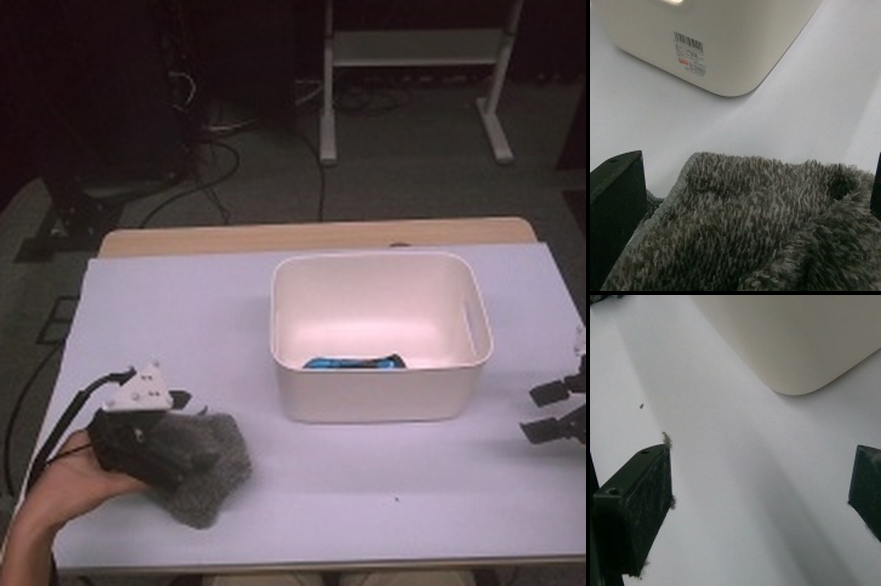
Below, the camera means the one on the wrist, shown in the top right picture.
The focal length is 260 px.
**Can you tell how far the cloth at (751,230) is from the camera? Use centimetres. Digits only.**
12.3

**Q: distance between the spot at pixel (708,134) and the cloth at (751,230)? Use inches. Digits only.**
4.6

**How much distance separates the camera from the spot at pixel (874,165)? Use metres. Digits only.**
0.210

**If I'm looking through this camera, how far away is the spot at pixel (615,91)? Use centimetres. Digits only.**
24.6

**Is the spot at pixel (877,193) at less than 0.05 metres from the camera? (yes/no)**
No.

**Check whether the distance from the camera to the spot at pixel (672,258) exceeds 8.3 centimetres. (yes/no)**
Yes.

